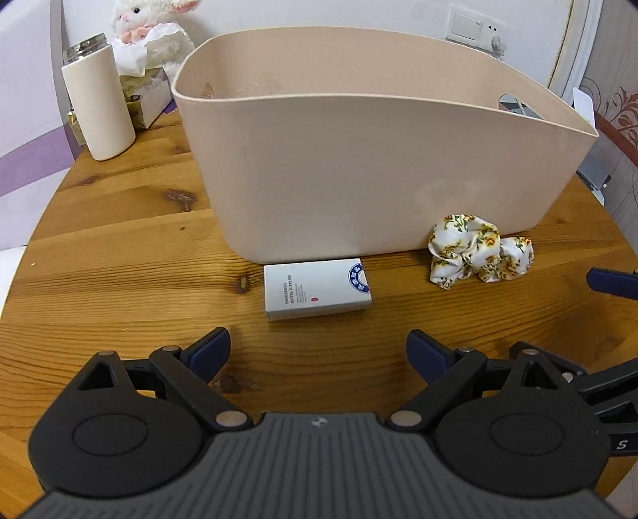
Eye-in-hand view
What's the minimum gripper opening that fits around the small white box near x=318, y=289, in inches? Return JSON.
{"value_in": 1.3}
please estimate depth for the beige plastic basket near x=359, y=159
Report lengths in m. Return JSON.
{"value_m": 0.119}
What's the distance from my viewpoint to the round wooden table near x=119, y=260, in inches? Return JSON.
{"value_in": 7.5}
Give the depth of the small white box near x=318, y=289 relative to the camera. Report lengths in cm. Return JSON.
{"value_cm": 16.7}
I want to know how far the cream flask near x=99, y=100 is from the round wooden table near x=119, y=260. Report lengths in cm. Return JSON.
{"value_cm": 19.6}
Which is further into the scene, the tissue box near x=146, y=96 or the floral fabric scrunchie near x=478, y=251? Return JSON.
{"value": "tissue box"}
